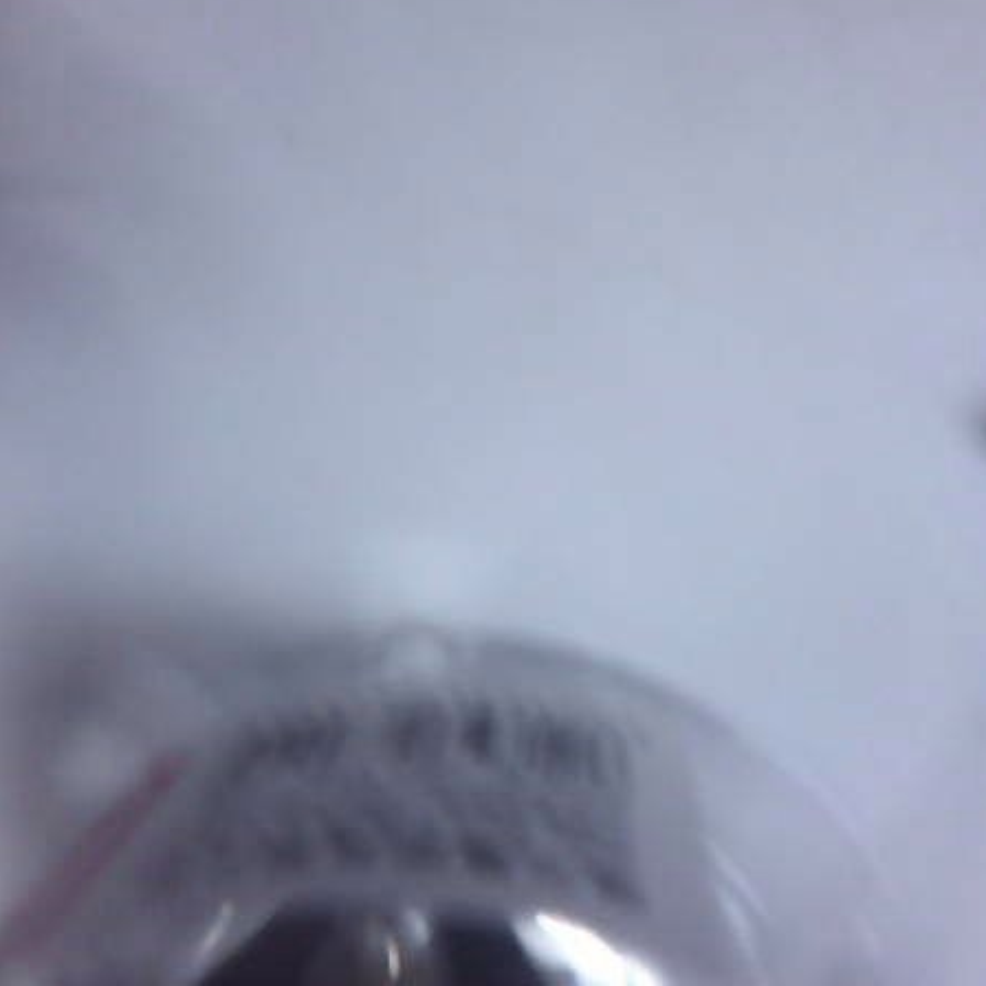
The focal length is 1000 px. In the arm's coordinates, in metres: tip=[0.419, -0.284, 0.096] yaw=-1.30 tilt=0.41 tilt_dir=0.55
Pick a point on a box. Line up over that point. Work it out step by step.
Box: pixel (443, 808)
Spot straight below the gripper: (409, 855)
Error right in the picture: about 0.003 m
Error up in the picture: about 0.003 m
Picture right, in the arm's axes = (cos(yaw), sin(yaw)) = (cos(-1.30), sin(-1.30)) = (0.267, -0.964)
Picture up, in the arm's axes = (-sin(yaw), cos(yaw)) = (0.964, 0.267)
Move = error right * picture right + error up * picture up = 0.003 * (0.267, -0.964) + 0.003 * (0.964, 0.267) = (0.004, -0.002) m
New position = tip + move = (0.419, -0.284) + (0.004, -0.002) = (0.423, -0.286) m
Distance to move = sqrt(0.004^2 + (-0.002)^2) = 0.004 m
Lined up to begin with (within 0.02 m)? 0.004 < 0.02, so yes
